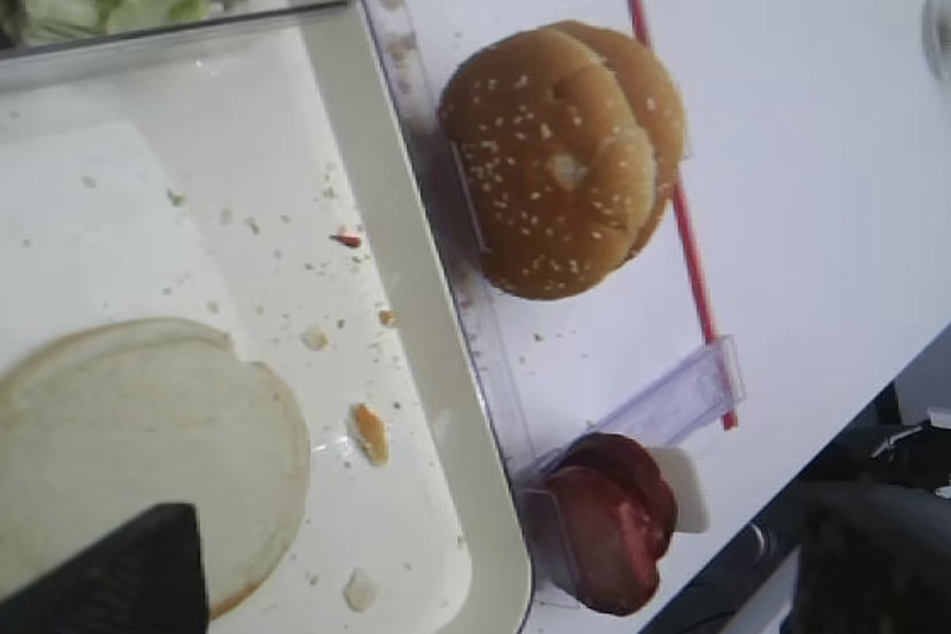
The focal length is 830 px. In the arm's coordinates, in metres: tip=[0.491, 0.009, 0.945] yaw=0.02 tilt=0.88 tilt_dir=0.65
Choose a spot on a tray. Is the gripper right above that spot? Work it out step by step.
Tray: pixel (177, 183)
Going straight down, the gripper lands at: (103, 506)
Error right in the image: about 0.015 m
Error up in the image: about 0.093 m
Image right, in the arm's axes = (cos(yaw), sin(yaw)) = (cos(0.02), sin(0.02)) = (1.000, 0.020)
Image up, in the arm's axes = (-sin(yaw), cos(yaw)) = (-0.020, 1.000)
Move = error right * image right + error up * image up = 0.015 * (1.000, 0.020) + 0.093 * (-0.020, 1.000) = (0.013, 0.093) m
Goal = tip + move = (0.491, 0.009) + (0.013, 0.093) = (0.504, 0.102) m
Length of the move = sqrt(0.013^2 + 0.093^2) = 0.094 m
Lined up (within 0.02 m)? 0.094 >= 0.02, so no
